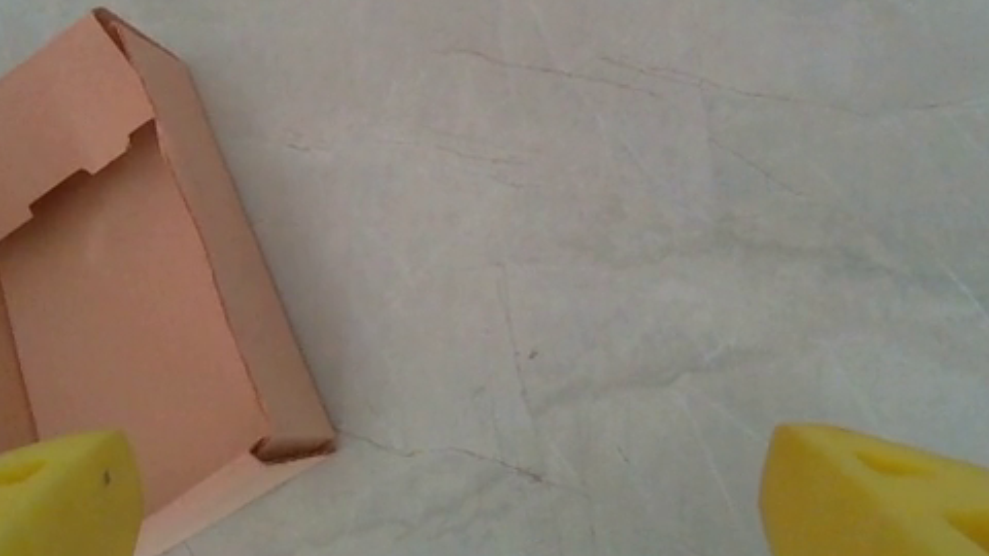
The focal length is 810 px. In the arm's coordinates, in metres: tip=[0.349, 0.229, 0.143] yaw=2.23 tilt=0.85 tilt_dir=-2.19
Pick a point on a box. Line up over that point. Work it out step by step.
Box: at (93, 285)
Spot straight below the gripper: (605, 459)
Gap right in the picture ≈ -0.172 m
Gap up in the picture ≈ 0.059 m
Picture right, in the arm's axes = (cos(yaw), sin(yaw)) = (cos(2.23), sin(2.23)) = (-0.612, 0.790)
Picture up, in the arm's axes = (-sin(yaw), cos(yaw)) = (-0.790, -0.612)
Move = gap right * picture right + gap up * picture up = -0.172 * (-0.612, 0.790) + 0.059 * (-0.790, -0.612) = (0.059, -0.172) m
Target = tip + move = (0.349, 0.229) + (0.059, -0.172) = (0.408, 0.057) m
Length of the move = sqrt(0.059^2 + (-0.172)^2) = 0.182 m
Lined up before the move (within 0.02 m)? 0.182 >= 0.02, so no
